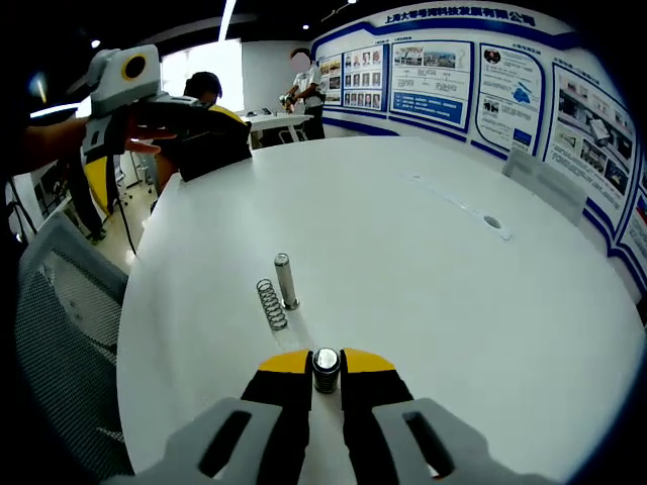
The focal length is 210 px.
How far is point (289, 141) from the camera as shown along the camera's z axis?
2.194 meters

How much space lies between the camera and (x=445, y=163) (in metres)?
0.604

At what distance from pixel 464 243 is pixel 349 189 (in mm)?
224

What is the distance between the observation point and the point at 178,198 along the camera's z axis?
39.5cm

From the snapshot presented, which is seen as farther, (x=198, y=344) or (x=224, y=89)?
(x=224, y=89)

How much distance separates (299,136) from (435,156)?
78.40 inches

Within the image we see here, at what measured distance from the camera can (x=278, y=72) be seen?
10.433 ft

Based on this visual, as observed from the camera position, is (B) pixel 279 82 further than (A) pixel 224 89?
Yes

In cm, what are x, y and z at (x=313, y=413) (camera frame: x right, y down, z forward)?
(-0.9, 11.4, 11.7)

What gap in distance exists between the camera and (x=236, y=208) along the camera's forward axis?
1.108 ft

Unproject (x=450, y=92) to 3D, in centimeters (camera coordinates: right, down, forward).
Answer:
(126.5, -162.5, 146.7)

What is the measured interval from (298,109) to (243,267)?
268.5cm

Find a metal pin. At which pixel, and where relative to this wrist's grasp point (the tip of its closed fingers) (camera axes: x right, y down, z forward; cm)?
(326, 369), offset (-0.5, -0.2, -3.0)

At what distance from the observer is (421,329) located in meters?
0.169

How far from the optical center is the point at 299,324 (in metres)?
0.176

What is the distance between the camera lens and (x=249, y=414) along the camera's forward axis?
48 mm

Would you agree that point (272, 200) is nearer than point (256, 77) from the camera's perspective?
Yes

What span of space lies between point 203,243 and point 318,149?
512 millimetres
